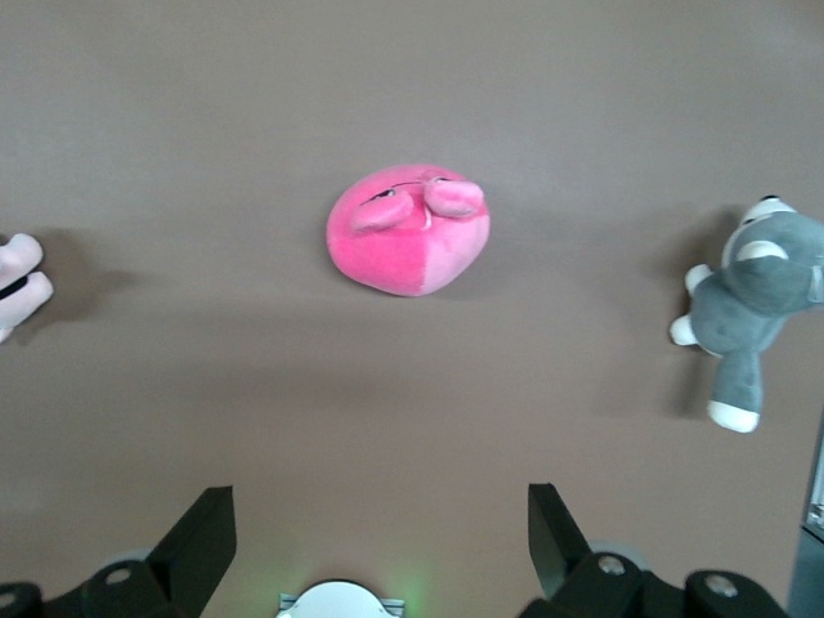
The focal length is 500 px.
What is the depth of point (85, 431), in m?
0.688
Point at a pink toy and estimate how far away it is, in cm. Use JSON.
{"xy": [407, 228], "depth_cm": 51.1}
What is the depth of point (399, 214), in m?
0.489
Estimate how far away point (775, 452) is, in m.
0.711
